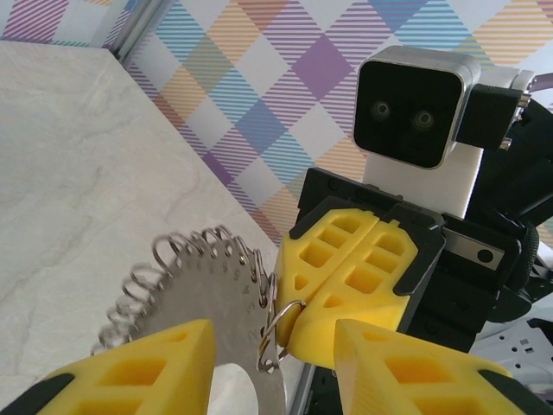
**nearer the camera? point <22, 150> or point <369, 398>**
point <369, 398>

**Who's closer to the camera, point <44, 360> or point <374, 85>?**
point <374, 85>

**How far into the scene is point <212, 364>, counting from the camera, in centimetres? Roughly is fine. Number only.**
9

**Tell me the distance between point <310, 144> and point <44, 360>. Measure in centimetres. Roughly is fine. Number only.**
57

**What's the camera depth reading for point <508, 248>, in centimetres? Roughly is fine. Number only.**
14

